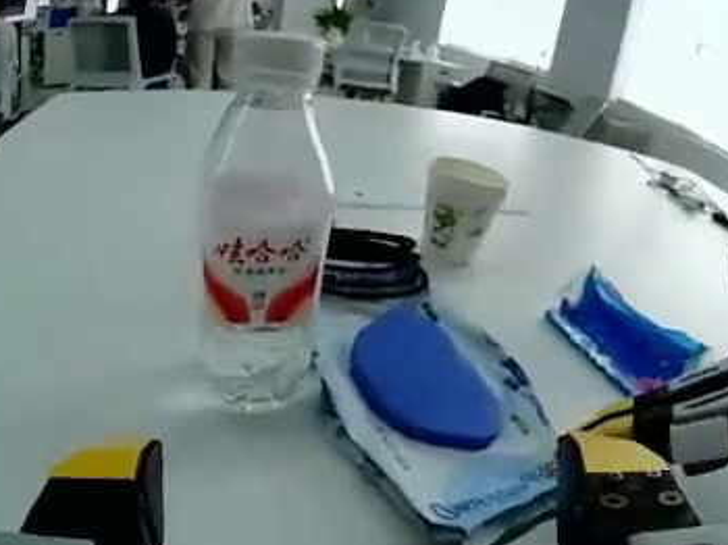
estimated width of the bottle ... 48mm
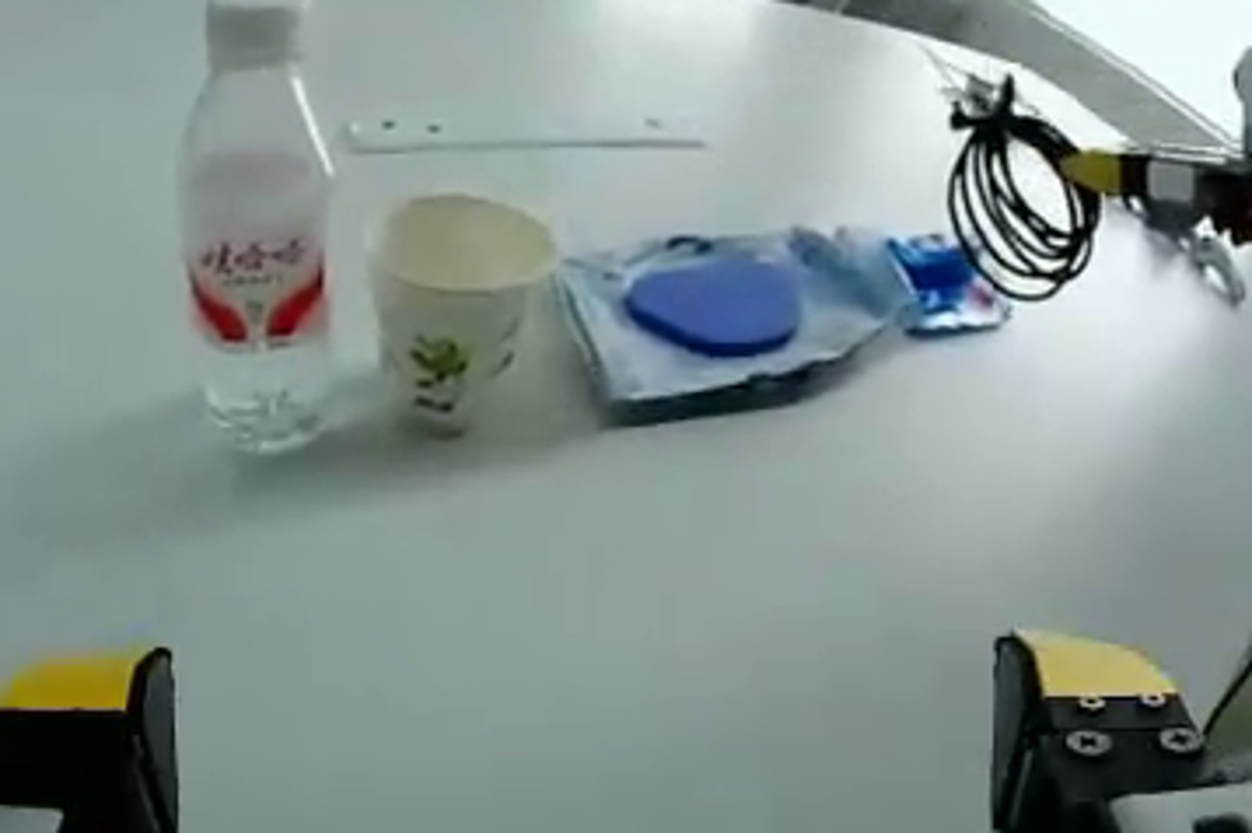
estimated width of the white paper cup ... 62mm
